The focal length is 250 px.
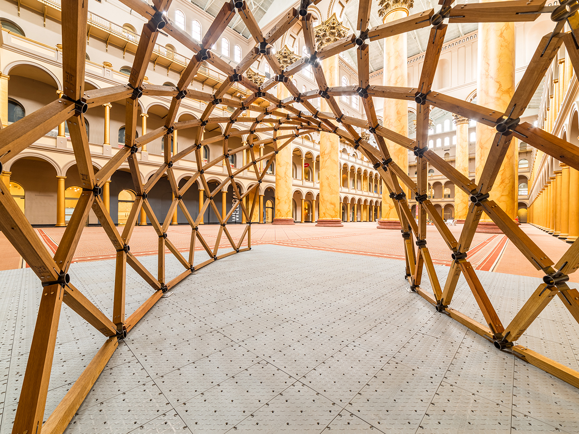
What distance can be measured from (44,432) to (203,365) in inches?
26.4

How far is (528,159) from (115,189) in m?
44.7

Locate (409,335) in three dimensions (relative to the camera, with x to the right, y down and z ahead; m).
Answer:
(0.85, 0.84, 1.80)

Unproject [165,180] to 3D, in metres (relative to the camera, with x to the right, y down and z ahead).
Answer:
(-9.56, -2.82, 18.81)

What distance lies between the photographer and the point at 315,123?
3.97m

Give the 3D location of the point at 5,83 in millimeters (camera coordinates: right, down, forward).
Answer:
(-12969, -6073, 10943)

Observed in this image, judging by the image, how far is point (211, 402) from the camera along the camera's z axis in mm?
1159

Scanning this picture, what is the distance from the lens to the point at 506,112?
1.52 metres

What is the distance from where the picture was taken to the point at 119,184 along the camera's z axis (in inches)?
666

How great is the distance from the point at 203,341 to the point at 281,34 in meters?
2.41

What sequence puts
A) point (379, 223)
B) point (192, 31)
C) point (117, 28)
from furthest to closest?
point (192, 31) → point (117, 28) → point (379, 223)

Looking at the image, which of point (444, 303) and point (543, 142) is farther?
point (444, 303)

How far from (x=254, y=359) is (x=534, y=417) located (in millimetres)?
1331

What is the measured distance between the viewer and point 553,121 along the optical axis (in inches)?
463

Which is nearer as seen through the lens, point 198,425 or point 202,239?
point 198,425

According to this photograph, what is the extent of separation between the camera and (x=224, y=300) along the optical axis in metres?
2.42

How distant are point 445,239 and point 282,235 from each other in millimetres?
7225

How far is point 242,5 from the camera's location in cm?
184

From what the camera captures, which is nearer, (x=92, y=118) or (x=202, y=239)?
(x=202, y=239)

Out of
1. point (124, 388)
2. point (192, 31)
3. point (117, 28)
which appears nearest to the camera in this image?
point (124, 388)

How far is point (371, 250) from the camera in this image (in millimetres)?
5655

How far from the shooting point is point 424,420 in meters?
1.08

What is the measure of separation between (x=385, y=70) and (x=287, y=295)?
13892 millimetres
